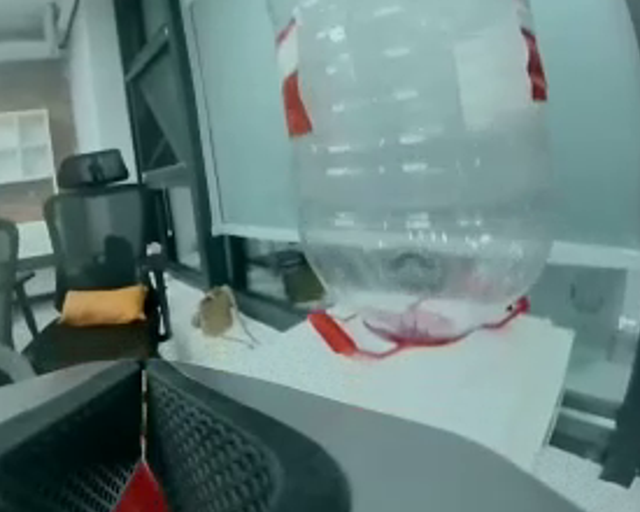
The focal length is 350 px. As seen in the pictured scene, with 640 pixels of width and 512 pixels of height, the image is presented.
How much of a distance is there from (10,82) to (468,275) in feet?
11.832

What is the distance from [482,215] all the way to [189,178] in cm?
165.3

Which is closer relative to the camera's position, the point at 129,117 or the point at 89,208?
the point at 89,208

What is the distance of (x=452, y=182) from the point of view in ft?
0.837

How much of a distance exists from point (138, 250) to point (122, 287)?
0.180 m

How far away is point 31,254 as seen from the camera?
240.7 centimetres

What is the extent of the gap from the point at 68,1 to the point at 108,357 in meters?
2.788

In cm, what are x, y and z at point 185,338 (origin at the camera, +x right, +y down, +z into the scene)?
(-57.0, 38.9, 151.0)

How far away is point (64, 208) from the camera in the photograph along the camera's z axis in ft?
4.117

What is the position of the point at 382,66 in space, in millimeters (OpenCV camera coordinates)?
(52, -128, 239)

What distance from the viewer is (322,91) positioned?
0.260m

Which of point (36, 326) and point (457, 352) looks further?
point (36, 326)

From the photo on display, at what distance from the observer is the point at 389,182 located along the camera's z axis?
0.880 ft

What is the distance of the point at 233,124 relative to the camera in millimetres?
1460

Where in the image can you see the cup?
(140, 508)

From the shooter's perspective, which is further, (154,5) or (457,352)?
(154,5)

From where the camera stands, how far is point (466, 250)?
27.2 cm

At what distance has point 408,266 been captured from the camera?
29.5 cm
